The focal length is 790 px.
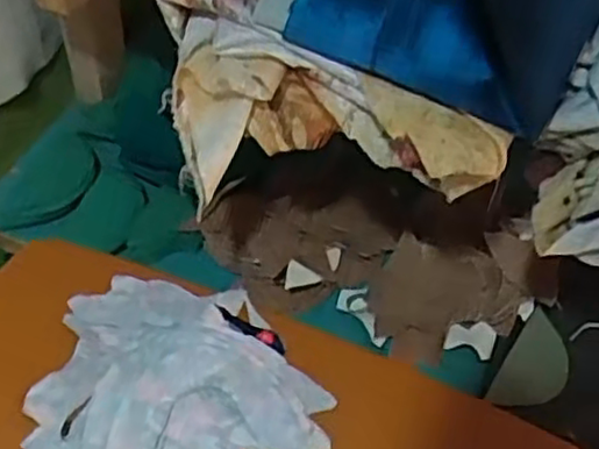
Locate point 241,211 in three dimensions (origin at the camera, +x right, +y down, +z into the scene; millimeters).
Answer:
(-55, -13, 755)

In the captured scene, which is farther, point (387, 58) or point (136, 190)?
point (136, 190)

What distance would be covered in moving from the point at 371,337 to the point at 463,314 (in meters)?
0.092

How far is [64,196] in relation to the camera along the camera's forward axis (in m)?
0.770

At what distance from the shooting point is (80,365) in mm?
559

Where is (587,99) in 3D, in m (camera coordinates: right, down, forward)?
(0.179, -0.077, 0.490)

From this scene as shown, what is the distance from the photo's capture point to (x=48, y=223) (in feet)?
2.505

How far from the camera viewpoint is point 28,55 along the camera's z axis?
84.9cm

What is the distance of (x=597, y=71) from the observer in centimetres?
48.8

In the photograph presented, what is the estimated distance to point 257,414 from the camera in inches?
21.45

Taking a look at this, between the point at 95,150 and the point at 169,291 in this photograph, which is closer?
the point at 169,291

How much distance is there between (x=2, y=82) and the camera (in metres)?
0.825

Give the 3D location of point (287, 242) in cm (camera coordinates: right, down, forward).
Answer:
(-1.1, 1.7, 73.1)

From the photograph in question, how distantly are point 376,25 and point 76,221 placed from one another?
390mm

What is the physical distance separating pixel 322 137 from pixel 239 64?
86mm

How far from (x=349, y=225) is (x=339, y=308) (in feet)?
0.288

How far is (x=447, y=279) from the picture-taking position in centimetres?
72.5

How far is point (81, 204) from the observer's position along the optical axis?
0.764m

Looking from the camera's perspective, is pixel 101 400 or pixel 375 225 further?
pixel 375 225

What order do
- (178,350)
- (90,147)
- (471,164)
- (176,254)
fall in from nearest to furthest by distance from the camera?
1. (471,164)
2. (178,350)
3. (176,254)
4. (90,147)

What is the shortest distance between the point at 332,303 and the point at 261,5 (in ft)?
0.994

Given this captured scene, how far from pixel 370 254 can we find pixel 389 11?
30.6 centimetres

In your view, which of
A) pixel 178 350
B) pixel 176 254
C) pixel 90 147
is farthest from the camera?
pixel 90 147
